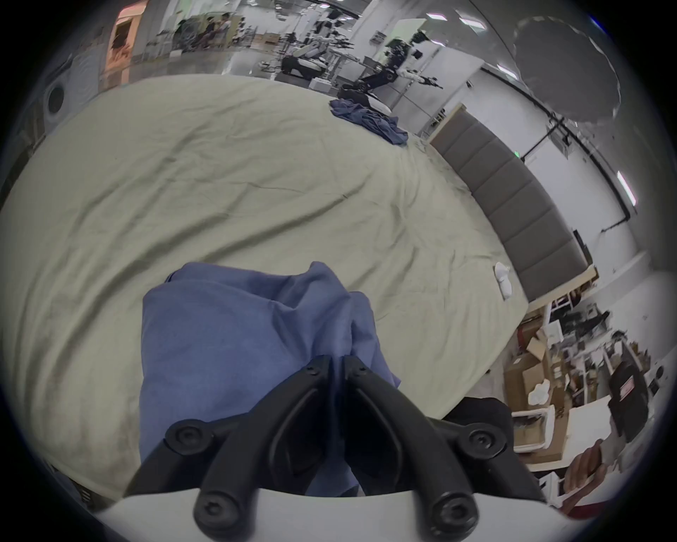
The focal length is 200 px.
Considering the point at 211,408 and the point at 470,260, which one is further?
the point at 470,260

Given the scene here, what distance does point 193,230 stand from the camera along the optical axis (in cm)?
17.8

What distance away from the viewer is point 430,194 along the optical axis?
20.84 inches

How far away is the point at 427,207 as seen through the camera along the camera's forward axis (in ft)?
1.539

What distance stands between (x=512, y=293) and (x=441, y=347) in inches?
22.81

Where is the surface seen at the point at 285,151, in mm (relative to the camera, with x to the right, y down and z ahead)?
(-96, -218, 313)

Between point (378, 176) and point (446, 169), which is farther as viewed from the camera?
point (446, 169)

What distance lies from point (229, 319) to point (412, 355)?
0.707ft

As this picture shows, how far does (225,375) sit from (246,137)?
0.374 m

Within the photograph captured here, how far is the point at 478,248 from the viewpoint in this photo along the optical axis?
53.5 cm

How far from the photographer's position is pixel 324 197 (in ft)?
0.971

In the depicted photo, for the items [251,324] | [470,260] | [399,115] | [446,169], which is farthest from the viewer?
[399,115]

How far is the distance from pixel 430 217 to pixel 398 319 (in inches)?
12.30

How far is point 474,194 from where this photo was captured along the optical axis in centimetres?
85.6

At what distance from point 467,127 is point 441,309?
3.868ft

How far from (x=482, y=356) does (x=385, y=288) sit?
0.889ft

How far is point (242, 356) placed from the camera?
0.407 ft

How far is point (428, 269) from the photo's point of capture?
33.7 centimetres

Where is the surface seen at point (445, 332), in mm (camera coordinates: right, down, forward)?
(174, 97, 285)

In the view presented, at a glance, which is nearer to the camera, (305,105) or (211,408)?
(211,408)

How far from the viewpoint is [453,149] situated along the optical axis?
911 millimetres

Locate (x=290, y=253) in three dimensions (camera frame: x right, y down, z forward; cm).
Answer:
(-5.4, -2.0, 22.1)

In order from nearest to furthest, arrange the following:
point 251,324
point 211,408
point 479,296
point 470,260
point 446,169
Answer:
point 211,408 < point 251,324 < point 479,296 < point 470,260 < point 446,169
